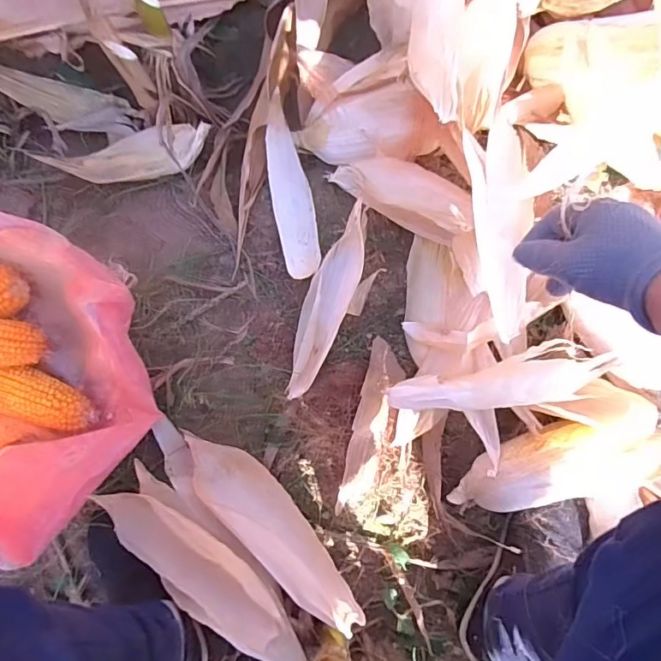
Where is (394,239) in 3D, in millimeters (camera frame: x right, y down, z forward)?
(82, -117, 614)

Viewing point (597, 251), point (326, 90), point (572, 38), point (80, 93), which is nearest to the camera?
point (597, 251)

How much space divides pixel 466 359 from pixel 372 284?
0.148 m

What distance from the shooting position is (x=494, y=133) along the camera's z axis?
1.544 ft

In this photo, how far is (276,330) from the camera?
62.1 centimetres

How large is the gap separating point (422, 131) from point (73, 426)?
0.547m

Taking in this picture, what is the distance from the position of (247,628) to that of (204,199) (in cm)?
52.9

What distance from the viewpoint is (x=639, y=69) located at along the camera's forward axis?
46.2 cm

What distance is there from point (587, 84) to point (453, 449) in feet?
1.417

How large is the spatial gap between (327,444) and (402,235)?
11.07 inches

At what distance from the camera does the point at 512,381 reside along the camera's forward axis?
505 millimetres

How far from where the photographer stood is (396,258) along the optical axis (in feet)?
1.990

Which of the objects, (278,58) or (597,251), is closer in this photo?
(597,251)

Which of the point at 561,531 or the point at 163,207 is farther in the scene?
the point at 163,207

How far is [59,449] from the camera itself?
546mm

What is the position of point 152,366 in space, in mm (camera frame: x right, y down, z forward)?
(-233, 47, 628)

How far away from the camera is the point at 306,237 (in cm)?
61.4

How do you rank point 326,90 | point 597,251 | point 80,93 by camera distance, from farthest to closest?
1. point 80,93
2. point 326,90
3. point 597,251

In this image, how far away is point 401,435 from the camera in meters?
0.597

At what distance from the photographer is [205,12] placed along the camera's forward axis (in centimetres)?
61.8

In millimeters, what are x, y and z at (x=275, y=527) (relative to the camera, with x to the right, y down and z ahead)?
(-68, 242, 590)

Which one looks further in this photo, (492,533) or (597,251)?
(492,533)

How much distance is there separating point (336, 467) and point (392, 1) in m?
0.578
